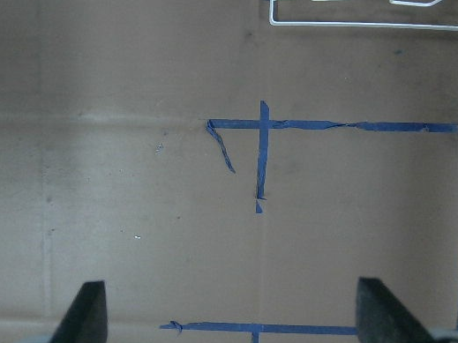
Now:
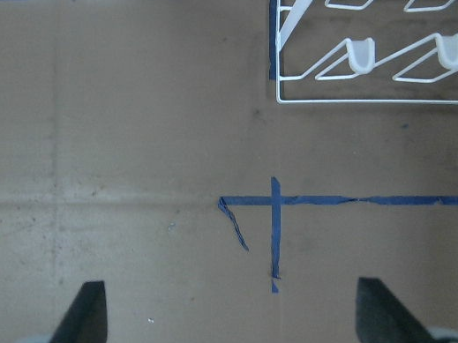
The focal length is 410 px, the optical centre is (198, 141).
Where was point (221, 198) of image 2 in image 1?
[210, 121]
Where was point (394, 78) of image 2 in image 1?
[390, 0]
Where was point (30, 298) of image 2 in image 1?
[19, 215]
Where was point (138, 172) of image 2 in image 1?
[126, 93]
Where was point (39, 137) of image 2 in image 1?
[23, 54]
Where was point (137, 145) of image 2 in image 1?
[124, 65]
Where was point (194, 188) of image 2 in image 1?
[182, 110]
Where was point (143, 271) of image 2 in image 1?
[130, 191]
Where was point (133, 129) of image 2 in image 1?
[121, 48]
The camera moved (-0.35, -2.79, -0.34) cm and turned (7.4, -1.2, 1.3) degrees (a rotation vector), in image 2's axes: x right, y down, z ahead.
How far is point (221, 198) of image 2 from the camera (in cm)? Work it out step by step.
In image 1: (210, 121)
Lens distortion: small
Corrected for the turn = (210, 121) rotated by (-7.4, 1.2, -1.3) degrees = (219, 174)
Parallax in y = 174 − 198 = -24 px
Pixels from centre = 174 − 141 = 33 px
Depth = (focal length × move down − pixels from centre × move ahead) ÷ parallax = (410 × (-2.79) − 33 × (-0.34)) ÷ (-24) = (-1143.9 − (-11.22)) ÷ (-24) = -1132.68 ÷ (-24) = 47.2 cm
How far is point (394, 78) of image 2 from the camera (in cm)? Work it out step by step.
In image 1: (390, 0)
Lens distortion: small
Corrected for the turn = (390, 0) rotated by (-7.4, 1.2, -1.3) degrees = (391, 52)
Parallax in y = 52 − 78 = -26 px
Pixels from centre = 52 − 141 = -89 px
Depth = (focal length × move down − pixels from centre × move ahead) ÷ parallax = (410 × (-2.79) − (-89) × (-0.34)) ÷ (-26) = (-1143.9 − 30.26) ÷ (-26) = -1174.16 ÷ (-26) = 45.2 cm
